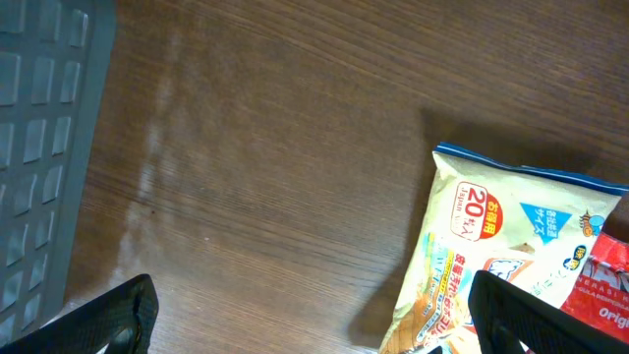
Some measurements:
> What is the direct line distance between the spot at (501, 26) and the spot at (159, 280), in cm? A rough figure will do.
35 cm
> What is the direct line distance between the spot at (173, 254) and the spot at (466, 198), in cm? A rough figure will do.
25 cm
> What is the direct line distance between the spot at (576, 151) and the spot at (205, 141), in cm? A rough figure will do.
29 cm
> How far away does the spot at (576, 151) sit from the point where this was shot, in cm? A rough figure will do.
25 cm
> what depth is the spot at (205, 141) at
Measure in cm. A rough figure will do.
26 cm
> How far is the spot at (159, 280) from where the picture was taken, in cm? A rough figure will do.
29 cm
> Checking: how far is the spot at (466, 198) from my camera right now, in cm? A rough figure will do.
22 cm
